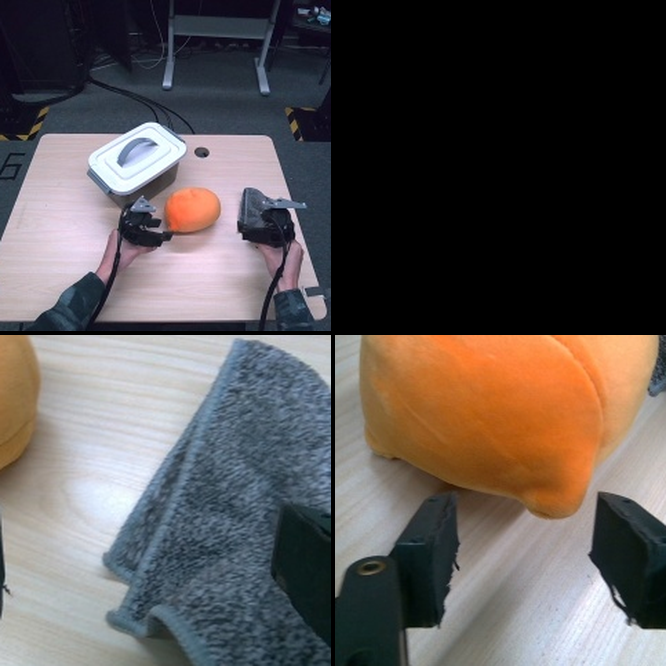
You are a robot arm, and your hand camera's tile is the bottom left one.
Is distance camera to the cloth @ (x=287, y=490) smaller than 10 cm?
no
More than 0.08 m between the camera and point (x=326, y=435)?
yes
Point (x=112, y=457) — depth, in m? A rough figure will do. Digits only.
0.20
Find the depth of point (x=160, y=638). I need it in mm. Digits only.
156
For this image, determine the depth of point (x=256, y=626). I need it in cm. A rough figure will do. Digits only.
13
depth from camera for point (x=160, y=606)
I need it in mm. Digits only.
129
